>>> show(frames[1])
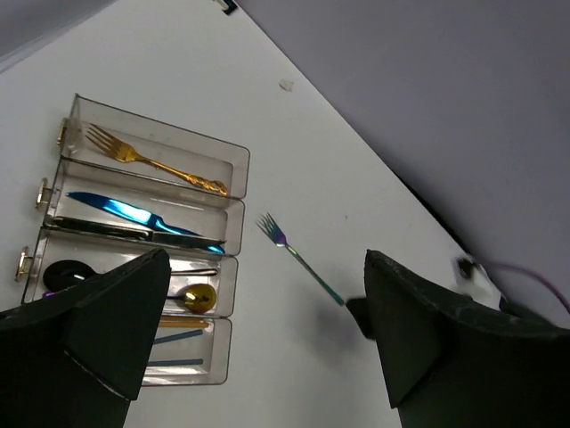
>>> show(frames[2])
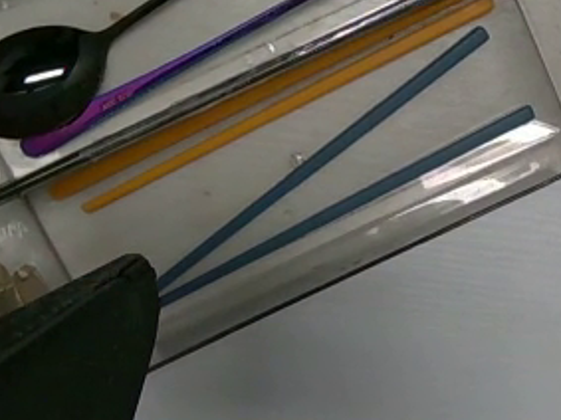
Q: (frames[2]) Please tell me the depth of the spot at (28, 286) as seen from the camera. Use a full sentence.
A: The z-distance from the camera to the spot at (28, 286) is 31.7 cm.
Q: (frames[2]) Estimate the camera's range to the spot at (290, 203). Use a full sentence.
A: The spot at (290, 203) has a depth from the camera of 33.5 cm.
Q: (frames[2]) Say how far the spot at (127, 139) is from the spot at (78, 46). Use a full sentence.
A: The segment joining the spot at (127, 139) and the spot at (78, 46) has a length of 4.0 cm.
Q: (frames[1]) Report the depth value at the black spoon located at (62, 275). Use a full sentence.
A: In camera coordinates, the black spoon located at (62, 275) has a depth of 39.2 cm.
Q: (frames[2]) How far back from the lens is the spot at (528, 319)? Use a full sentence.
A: The spot at (528, 319) appears at a camera distance of 34.0 cm.
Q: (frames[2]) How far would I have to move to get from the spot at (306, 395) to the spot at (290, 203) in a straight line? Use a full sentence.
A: Taking depth into account, the spot at (306, 395) and the spot at (290, 203) are 8.8 cm apart.
